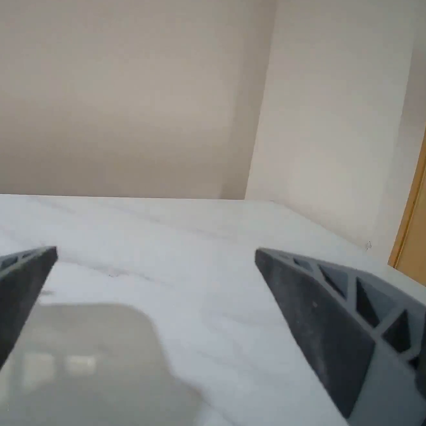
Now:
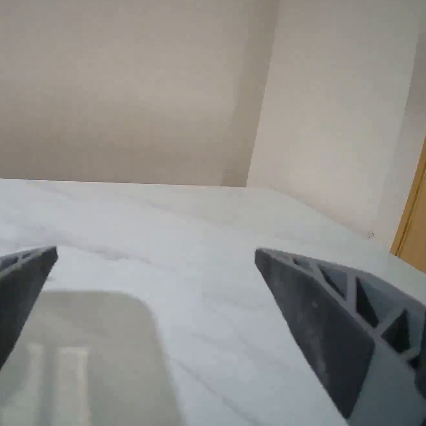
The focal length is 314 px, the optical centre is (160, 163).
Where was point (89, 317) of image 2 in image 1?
[91, 333]
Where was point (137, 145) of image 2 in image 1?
[137, 158]
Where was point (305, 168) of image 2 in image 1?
[304, 179]
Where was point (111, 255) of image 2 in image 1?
[112, 270]
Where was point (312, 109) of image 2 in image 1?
[309, 120]
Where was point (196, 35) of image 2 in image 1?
[193, 49]
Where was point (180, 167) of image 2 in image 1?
[180, 180]
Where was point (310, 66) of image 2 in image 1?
[306, 78]
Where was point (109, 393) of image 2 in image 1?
[111, 407]
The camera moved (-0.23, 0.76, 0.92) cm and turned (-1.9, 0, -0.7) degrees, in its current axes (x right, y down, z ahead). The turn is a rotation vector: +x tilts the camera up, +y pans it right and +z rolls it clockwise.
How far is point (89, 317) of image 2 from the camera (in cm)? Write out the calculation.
In image 1: (91, 333)
Lens distortion: too large to triangulate
Estimated depth ≈ 35.8 cm
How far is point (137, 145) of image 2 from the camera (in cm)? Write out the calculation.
In image 1: (137, 158)
Lens distortion: small
Corrected for the turn = (137, 158) rotated by (1.9, 0, 0.7) degrees = (137, 147)
Parallax in y = 147 − 145 = 2 px, too small to triangulate
Estimated depth ≈ 104.4 cm
